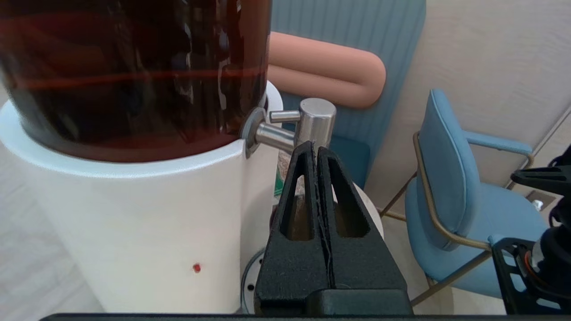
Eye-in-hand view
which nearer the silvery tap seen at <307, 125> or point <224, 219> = silvery tap seen at <307, 125>
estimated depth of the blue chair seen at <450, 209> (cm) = 71
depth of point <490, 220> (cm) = 100
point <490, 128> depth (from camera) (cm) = 112
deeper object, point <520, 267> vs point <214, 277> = point <520, 267>
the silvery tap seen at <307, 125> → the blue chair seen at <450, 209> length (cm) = 65
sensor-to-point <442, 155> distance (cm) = 75
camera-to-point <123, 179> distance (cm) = 18
